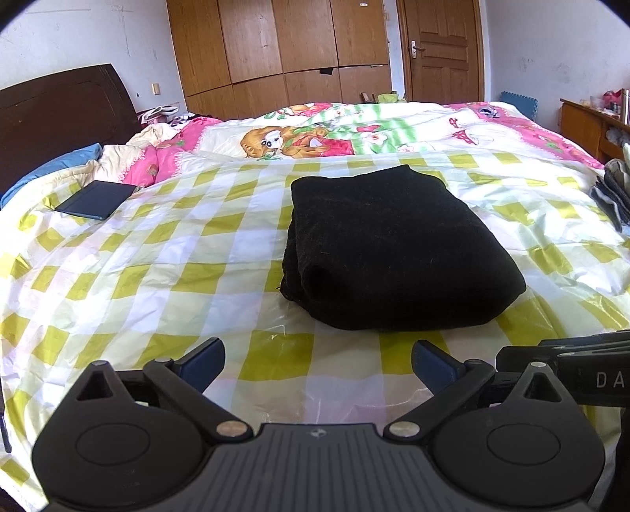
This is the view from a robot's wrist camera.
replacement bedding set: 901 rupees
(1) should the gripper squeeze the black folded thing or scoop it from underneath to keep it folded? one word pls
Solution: scoop
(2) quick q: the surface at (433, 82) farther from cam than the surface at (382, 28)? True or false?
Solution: True.
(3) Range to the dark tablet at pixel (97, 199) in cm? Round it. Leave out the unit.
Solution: 59
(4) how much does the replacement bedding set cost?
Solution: The replacement bedding set costs 901 rupees.
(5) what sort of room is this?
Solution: It looks like a bedroom, with a big bed filling most of the view.
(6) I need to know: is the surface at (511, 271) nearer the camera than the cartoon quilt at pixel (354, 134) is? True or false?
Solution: True.
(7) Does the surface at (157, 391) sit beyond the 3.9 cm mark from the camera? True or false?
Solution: True.
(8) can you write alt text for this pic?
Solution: A robot gripper faces a folded black cloth on a bed with a yellow-green and white checked cover.
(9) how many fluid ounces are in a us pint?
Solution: There are 16 US fluid ounces in a US pint.
